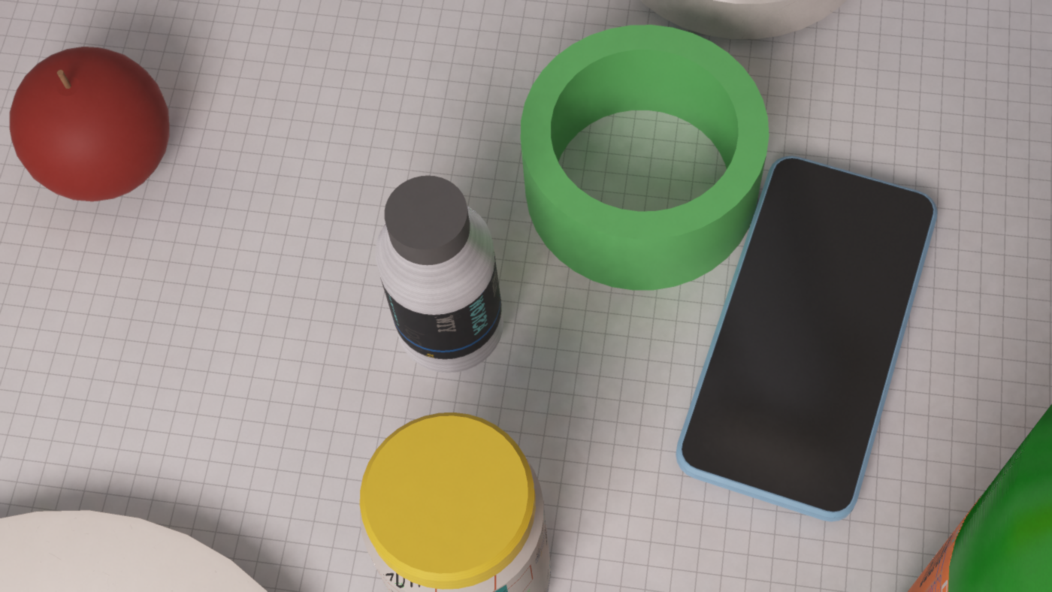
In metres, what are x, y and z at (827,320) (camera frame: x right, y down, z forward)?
(0.123, 0.010, 0.625)

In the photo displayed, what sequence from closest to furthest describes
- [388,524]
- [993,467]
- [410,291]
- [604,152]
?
[388,524] → [410,291] → [993,467] → [604,152]

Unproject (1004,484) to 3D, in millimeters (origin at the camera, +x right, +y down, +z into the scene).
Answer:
(119, 47, 380)

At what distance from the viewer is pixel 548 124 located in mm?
623

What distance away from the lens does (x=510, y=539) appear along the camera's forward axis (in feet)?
1.610

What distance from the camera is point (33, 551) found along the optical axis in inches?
23.32

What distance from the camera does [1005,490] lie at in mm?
376

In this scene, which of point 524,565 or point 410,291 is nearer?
point 524,565

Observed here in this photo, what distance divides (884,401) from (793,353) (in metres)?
0.040

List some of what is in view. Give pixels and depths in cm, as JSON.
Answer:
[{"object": "bottle", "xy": [439, 276], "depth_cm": 56.0}, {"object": "jar", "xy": [454, 509], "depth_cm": 49.6}]

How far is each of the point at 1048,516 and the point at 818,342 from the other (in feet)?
0.895

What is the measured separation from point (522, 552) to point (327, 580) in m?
0.121

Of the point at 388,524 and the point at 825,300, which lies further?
the point at 825,300

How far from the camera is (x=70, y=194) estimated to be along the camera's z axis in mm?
642

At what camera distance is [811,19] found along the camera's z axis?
0.685m

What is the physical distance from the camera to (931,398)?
618mm

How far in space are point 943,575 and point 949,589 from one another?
11mm

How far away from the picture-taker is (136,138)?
63.3cm
